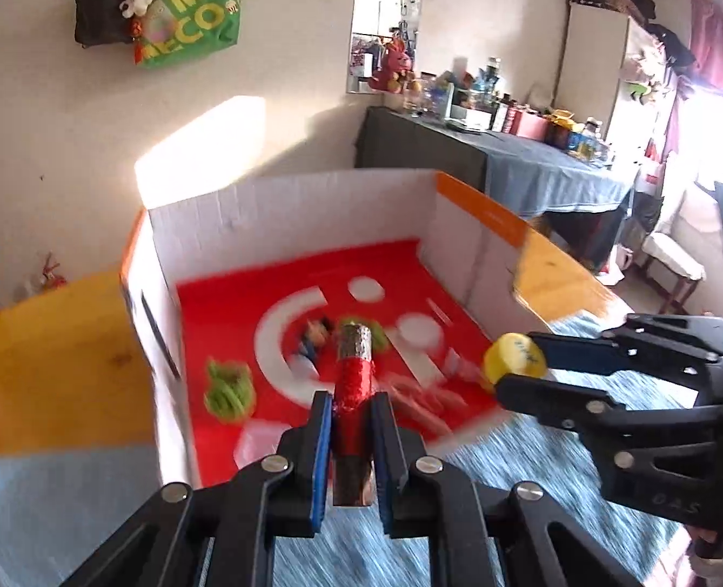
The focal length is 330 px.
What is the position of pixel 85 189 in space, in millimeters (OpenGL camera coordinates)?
(-1126, 458, -964)

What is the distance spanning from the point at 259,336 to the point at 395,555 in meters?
0.198

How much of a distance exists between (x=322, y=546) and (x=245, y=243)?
24.7 cm

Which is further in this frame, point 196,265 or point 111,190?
point 111,190

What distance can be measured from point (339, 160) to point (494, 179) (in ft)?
2.860

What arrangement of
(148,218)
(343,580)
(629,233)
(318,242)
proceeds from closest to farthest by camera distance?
(343,580) < (148,218) < (318,242) < (629,233)

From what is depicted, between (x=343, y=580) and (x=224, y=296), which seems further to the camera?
(x=224, y=296)

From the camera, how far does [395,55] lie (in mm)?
1217

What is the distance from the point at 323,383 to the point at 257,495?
17.9 cm

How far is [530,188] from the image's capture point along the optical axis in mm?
910

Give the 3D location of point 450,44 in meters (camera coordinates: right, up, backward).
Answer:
(0.457, 1.269, -1.282)

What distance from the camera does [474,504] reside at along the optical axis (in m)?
0.058

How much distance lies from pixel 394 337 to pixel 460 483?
21.8 cm

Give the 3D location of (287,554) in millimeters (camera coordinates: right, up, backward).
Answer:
(-42, -148, -142)

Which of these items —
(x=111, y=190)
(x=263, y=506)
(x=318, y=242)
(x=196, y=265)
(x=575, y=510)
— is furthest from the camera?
(x=111, y=190)

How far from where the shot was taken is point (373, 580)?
134mm

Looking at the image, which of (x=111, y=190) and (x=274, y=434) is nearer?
(x=274, y=434)

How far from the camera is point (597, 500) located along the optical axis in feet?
0.540

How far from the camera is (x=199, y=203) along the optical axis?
9.58 inches

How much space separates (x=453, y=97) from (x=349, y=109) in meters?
0.470

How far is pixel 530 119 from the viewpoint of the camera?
48.93 inches

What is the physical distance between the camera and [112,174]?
39.56 inches

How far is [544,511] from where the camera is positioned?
5.3cm
